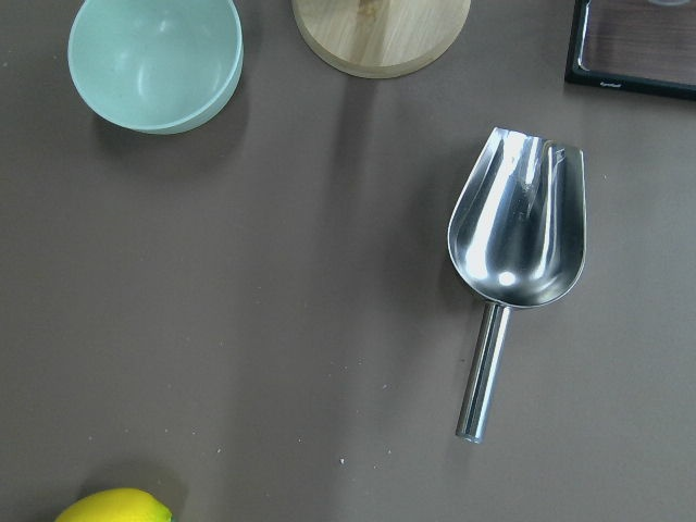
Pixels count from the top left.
Pixel [146, 353] — depth, in centimetres? Answer: Approximately 40.8 centimetres.
Tell me the distance from the camera to pixel [495, 212]. Answer in centimetres. Answer: Roughly 37.9 centimetres.
What distance separates pixel [196, 359] from the camera, in centimetres? Answer: Approximately 40.4 centimetres.
Checking: how far is pixel [154, 151] from my camera right now, in centimetres? Answer: Around 42.8 centimetres.
What distance separates pixel [309, 307] from the camera, in centimetres? Answer: 40.3 centimetres from the camera.
From where this photo was taken, how far away is pixel [3, 284], in centimetres? Answer: It's about 42.2 centimetres away.
